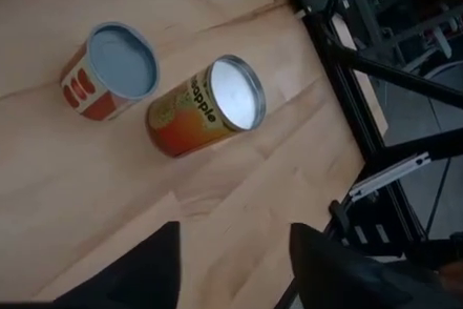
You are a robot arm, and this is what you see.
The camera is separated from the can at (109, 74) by twenty-six centimetres.
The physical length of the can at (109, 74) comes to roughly eight centimetres.
